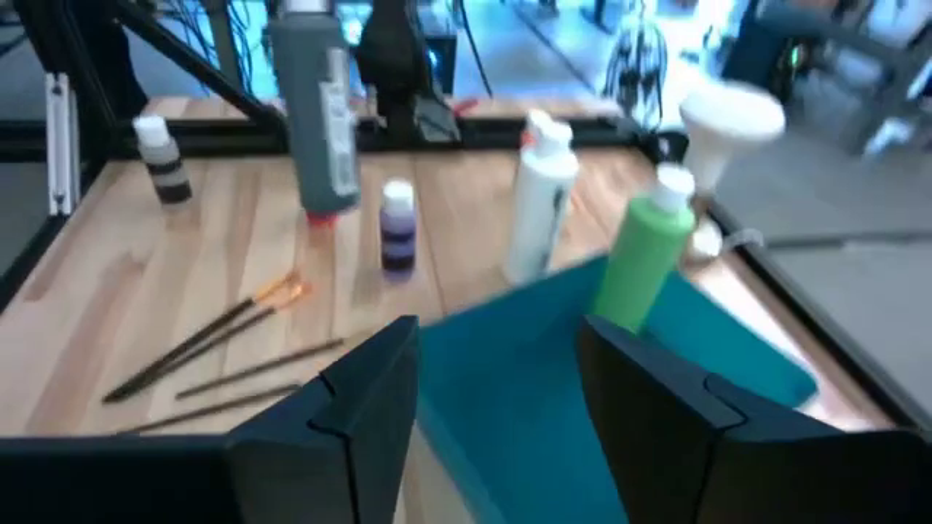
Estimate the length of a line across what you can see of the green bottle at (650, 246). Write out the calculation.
True span ~ 4.8 cm
Edges: (619, 233), (678, 258)
Span in pixels = sqrt((678 - 619)**2 + (258 - 233)**2) = 64 px
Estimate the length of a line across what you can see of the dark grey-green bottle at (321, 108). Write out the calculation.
True span ~ 4.1 cm
Edges: (288, 115), (348, 103)
Span in pixels = sqrt((348 - 288)**2 + (115 - 103)**2) = 61 px
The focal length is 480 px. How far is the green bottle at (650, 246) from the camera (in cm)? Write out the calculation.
Distance from the camera = focal length * true span / span in pixels = 480 * 4.8 / 64 = 36.0 cm
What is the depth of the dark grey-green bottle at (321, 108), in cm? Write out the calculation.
Distance from the camera = focal length * true span / span in pixels = 480 * 4.1 / 61 = 32.3 cm
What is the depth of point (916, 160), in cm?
271.1
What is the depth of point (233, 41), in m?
1.446
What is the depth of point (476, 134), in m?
0.672
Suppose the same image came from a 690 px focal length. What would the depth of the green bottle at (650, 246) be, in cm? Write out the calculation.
Distance from the camera = focal length * true span / span in pixels = 690 * 4.8 / 64 = 51.8 cm
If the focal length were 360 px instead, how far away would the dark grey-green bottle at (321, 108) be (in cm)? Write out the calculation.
Distance from the camera = focal length * true span / span in pixels = 360 * 4.1 / 61 = 24.2 cm
